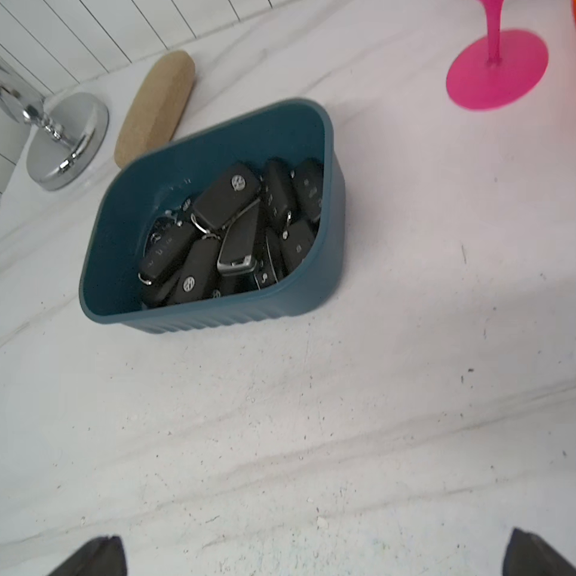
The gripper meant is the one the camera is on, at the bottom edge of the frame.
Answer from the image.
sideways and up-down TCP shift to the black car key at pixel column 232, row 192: 78 mm left; 30 mm up.
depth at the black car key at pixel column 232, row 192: 366 mm.
